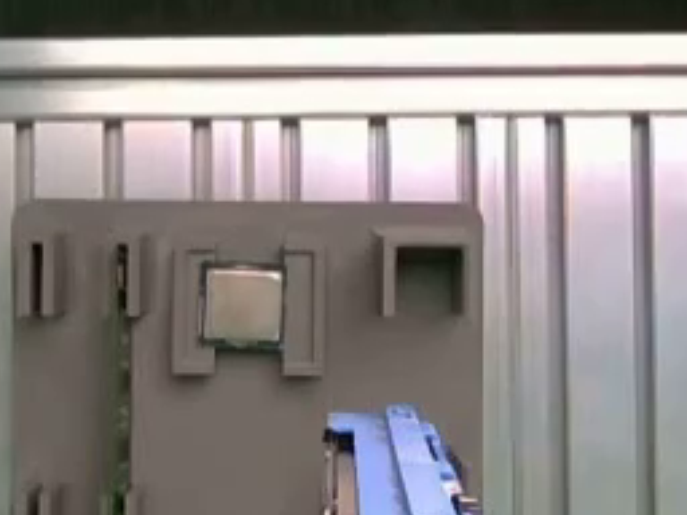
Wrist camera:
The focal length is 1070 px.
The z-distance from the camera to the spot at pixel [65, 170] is 47.2 cm.
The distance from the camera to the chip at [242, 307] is 45.6 cm.
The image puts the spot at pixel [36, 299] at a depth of 44.8 cm.
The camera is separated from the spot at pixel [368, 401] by 47.0 cm.
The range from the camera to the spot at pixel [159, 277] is 46.2 cm.
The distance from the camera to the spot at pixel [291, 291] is 45.9 cm.
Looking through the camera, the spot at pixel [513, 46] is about 47.6 cm away.
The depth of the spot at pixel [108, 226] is 46.5 cm.
